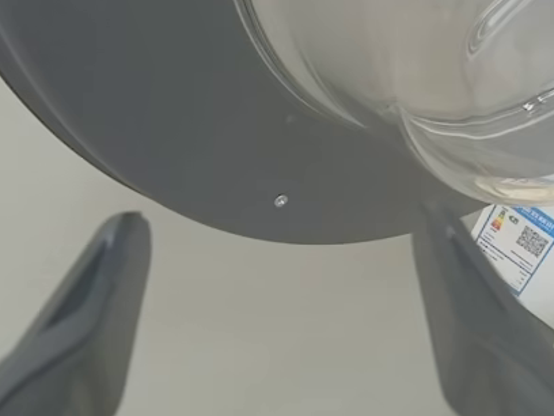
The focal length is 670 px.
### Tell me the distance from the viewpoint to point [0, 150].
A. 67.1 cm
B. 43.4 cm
A.

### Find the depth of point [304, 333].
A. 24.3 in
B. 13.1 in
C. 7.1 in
A.

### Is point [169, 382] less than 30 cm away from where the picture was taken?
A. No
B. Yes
A.

